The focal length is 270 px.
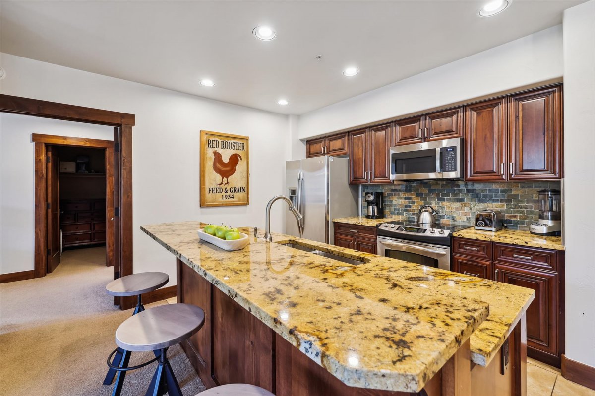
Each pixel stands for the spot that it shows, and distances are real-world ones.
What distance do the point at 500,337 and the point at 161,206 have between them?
11.2 ft

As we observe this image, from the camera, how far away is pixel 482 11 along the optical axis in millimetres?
1907

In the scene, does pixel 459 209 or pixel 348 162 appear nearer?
pixel 459 209

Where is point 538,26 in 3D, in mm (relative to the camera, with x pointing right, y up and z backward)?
(1857, 1324, -2086)

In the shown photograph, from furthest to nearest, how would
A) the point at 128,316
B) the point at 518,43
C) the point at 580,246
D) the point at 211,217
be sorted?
the point at 211,217, the point at 128,316, the point at 518,43, the point at 580,246

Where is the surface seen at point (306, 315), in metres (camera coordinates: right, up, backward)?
(0.02, -0.30, -0.70)

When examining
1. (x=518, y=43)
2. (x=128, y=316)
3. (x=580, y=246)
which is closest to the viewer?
(x=580, y=246)

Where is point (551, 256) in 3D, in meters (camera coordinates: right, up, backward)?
(1.88, -0.43, -2.01)

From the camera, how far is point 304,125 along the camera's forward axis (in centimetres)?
442

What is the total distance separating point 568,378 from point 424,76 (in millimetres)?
2802

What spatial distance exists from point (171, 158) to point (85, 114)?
3.08ft

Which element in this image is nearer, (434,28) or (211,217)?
(434,28)

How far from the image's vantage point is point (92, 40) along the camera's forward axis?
2.26 m

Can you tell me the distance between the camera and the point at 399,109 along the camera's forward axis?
3.11 m

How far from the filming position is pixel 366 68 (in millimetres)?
2783

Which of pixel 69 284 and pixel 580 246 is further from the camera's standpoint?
pixel 69 284

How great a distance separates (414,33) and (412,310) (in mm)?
2254

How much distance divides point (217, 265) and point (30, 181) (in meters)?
4.65

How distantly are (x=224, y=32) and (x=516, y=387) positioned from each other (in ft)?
9.04

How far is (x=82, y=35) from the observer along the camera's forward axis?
219cm

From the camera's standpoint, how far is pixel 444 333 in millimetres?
597

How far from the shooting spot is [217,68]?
2773mm

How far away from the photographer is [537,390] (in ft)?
5.98
